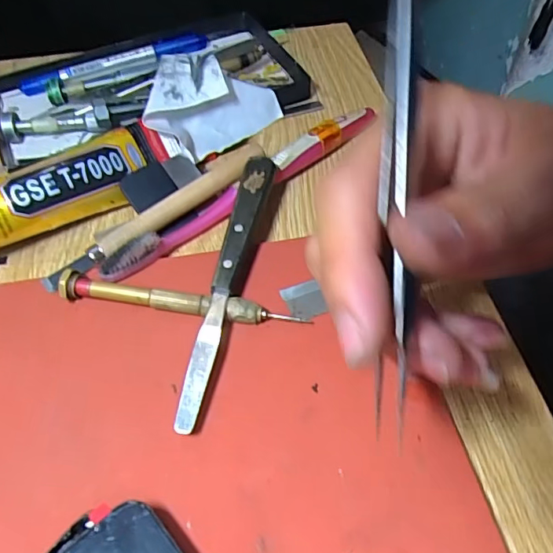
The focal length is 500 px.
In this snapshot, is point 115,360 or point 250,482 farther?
point 115,360

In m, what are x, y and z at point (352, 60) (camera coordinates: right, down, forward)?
(0.055, -0.156, 0.364)

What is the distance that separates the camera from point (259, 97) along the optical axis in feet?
1.026

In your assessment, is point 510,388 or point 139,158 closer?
point 510,388

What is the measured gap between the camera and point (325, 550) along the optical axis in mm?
167

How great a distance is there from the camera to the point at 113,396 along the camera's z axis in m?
0.204

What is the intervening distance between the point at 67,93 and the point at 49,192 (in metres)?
0.113

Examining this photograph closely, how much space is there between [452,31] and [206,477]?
679 millimetres

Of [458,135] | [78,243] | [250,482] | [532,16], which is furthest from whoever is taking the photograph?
[532,16]

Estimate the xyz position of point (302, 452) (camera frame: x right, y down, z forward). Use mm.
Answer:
(9, 65, 187)

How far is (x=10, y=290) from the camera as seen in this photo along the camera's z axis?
9.37 inches

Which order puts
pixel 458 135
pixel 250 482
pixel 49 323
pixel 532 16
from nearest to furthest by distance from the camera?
pixel 458 135, pixel 250 482, pixel 49 323, pixel 532 16

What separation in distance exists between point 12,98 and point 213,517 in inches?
11.87

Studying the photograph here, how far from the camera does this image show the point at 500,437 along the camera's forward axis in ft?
0.636

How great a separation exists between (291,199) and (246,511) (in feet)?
0.538

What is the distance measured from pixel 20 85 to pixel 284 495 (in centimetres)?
31.2

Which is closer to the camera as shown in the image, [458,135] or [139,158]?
[458,135]

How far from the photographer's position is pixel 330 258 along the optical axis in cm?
12.8

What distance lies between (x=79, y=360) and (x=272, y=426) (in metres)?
0.087

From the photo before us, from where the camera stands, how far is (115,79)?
0.328 m

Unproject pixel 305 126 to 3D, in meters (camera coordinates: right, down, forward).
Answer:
(0.019, -0.096, 0.325)

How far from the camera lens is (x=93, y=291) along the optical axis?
226 millimetres

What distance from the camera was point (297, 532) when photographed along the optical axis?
0.171m
